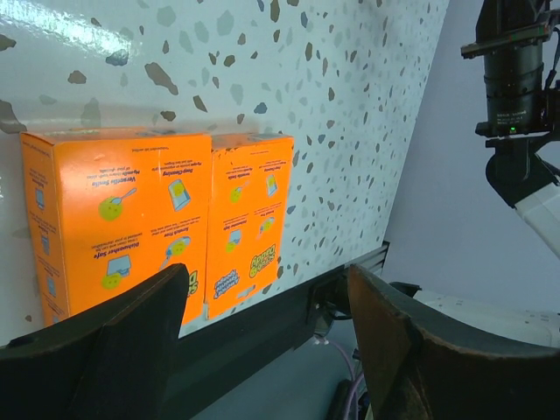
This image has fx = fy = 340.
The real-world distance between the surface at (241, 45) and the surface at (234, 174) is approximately 12 cm.
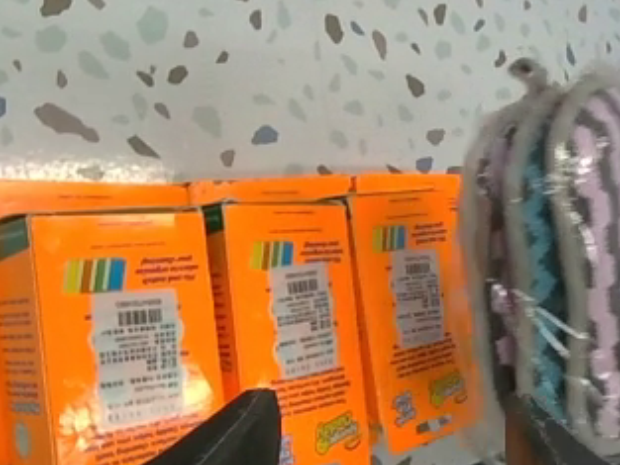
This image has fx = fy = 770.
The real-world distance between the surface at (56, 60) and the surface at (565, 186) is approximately 25 cm.
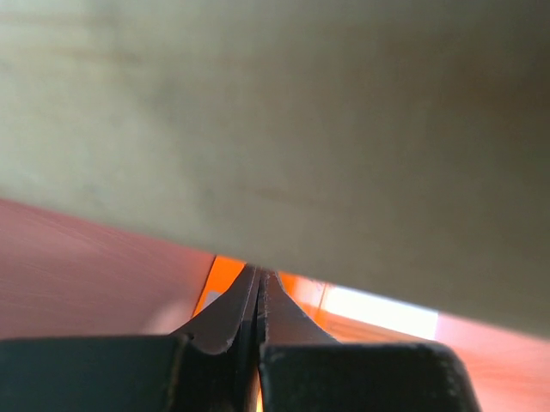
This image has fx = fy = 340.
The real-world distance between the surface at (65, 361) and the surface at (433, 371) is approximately 4 cm.
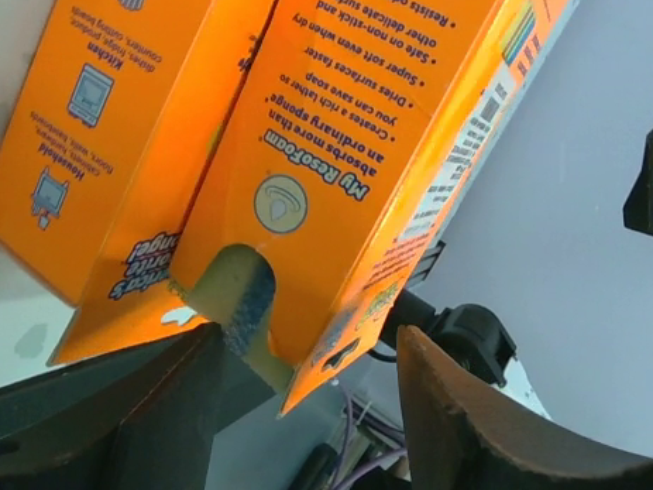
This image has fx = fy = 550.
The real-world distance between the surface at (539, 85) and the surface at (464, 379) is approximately 79 cm.
